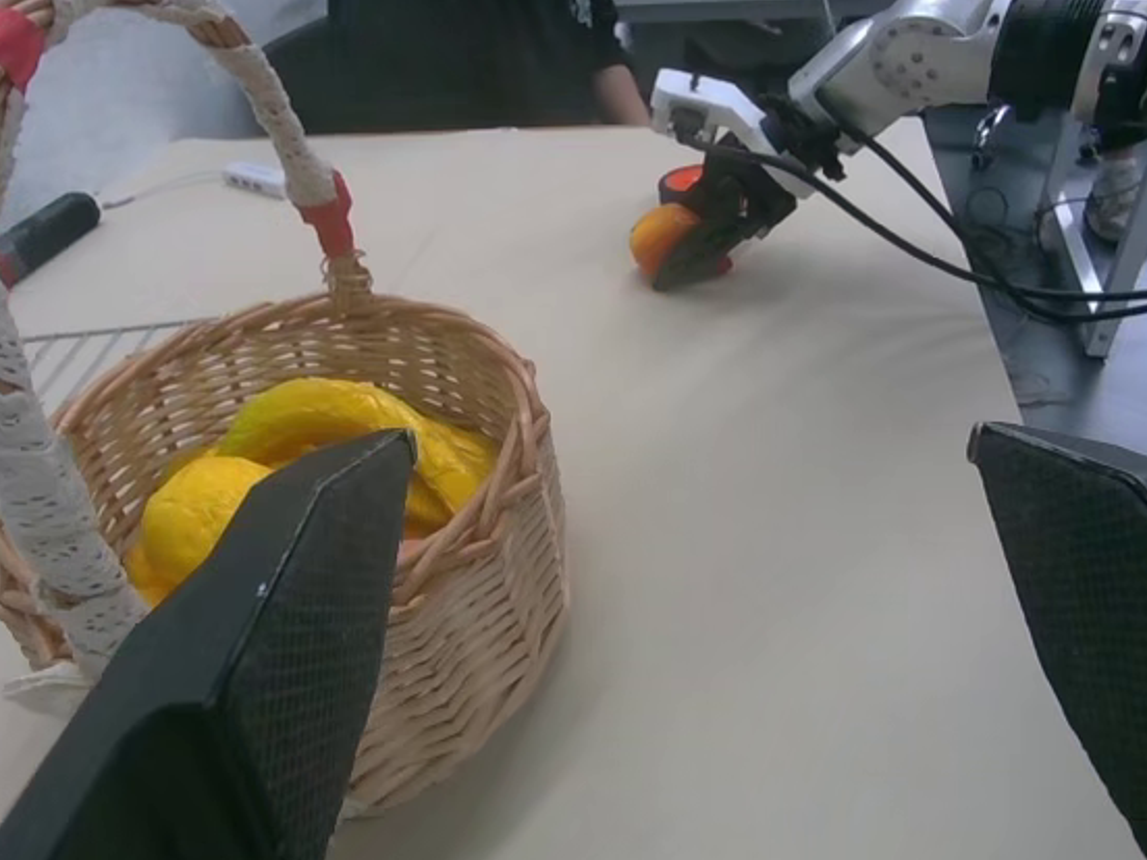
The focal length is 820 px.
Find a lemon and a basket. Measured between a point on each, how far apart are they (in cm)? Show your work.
Lemon: pixel (188, 516), depth ≈ 27.1 cm
Basket: pixel (483, 588), depth ≈ 25.0 cm
Gap across the image ≈ 10.3 cm
Depth gap = 27.1 − 25.0 = 2.1 cm
Distance = √(gap across the image² + depth gap²) = √(10.3² + 2.1²) = 10.5 cm
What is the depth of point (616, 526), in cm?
38.1
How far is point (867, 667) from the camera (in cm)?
30.9
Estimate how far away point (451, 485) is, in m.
0.311
